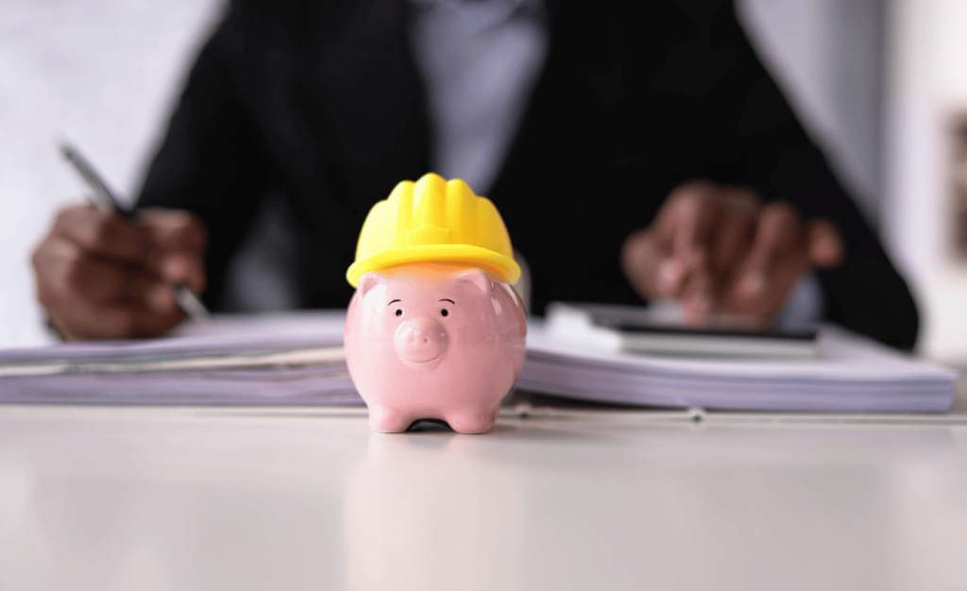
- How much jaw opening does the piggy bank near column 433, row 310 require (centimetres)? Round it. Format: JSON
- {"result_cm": 7}
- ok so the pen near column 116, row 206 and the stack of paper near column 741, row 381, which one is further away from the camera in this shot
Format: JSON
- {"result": "pen"}
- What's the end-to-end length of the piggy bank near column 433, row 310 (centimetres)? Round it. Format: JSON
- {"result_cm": 10}
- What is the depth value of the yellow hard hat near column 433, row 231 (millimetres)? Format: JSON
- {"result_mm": 314}
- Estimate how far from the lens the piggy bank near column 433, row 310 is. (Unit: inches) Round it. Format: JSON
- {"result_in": 12}
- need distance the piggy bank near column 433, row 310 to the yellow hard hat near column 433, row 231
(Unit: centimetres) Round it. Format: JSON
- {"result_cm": 3}
